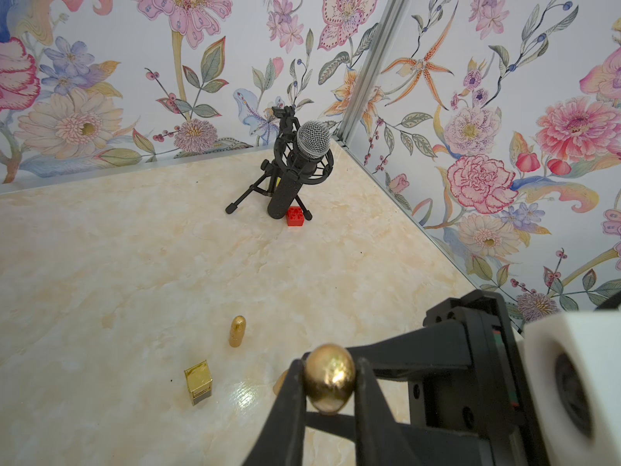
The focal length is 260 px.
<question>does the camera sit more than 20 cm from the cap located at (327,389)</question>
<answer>no</answer>
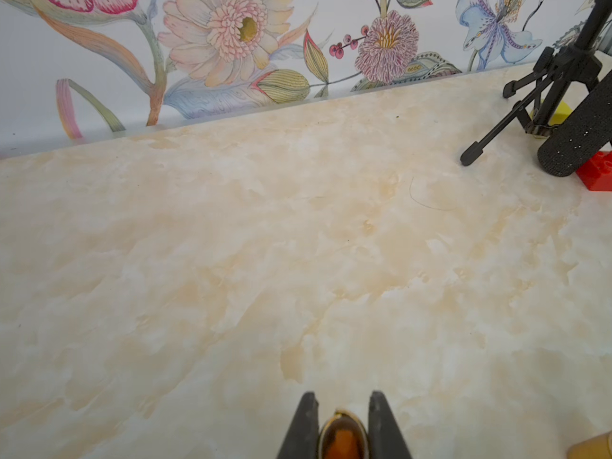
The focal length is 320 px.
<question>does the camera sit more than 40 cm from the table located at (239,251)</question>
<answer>no</answer>
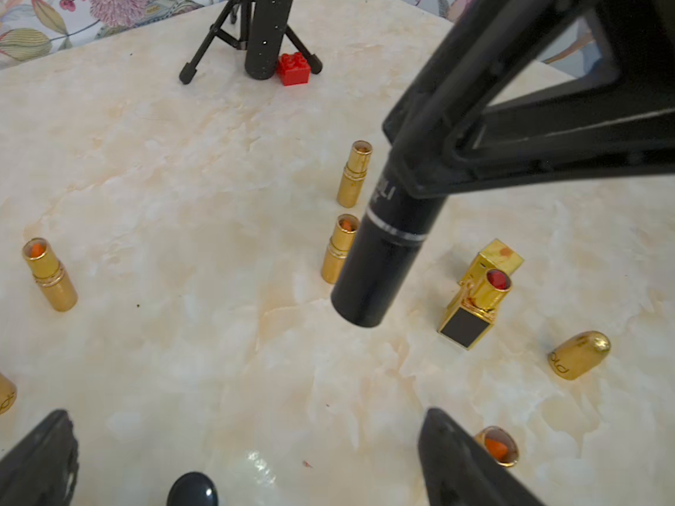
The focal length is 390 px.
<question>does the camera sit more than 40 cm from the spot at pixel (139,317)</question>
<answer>no</answer>
